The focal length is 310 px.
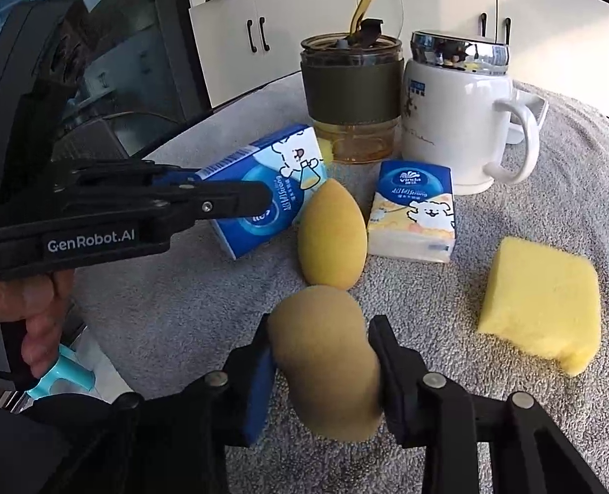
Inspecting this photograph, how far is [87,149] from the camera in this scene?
840 mm

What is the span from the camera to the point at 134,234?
9.2 centimetres

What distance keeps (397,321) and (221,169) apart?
0.395ft

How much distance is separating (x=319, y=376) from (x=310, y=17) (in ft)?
3.24

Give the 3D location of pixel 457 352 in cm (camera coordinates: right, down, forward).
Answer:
(7.4, 5.2, 12.9)

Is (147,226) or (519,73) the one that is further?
(519,73)

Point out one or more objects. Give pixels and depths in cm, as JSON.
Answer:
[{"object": "tan gourd-shaped puff", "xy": [322, 363], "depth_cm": 8.8}, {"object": "egg-shaped puff", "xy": [331, 234], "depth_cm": 15.5}]

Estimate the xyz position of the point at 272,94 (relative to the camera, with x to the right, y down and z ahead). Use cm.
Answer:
(-5.9, -26.5, 47.9)

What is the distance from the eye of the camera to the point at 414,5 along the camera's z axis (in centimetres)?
55.9

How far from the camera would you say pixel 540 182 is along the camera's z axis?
0.694 ft

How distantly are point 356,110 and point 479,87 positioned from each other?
0.323 feet

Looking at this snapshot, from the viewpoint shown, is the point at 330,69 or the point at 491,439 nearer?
the point at 491,439

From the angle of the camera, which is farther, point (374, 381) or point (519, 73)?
point (519, 73)

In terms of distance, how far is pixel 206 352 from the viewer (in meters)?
0.15

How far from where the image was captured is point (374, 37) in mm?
213

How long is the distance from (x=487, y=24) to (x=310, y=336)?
0.82 m

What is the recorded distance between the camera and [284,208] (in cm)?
17.5

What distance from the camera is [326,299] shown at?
0.338 ft
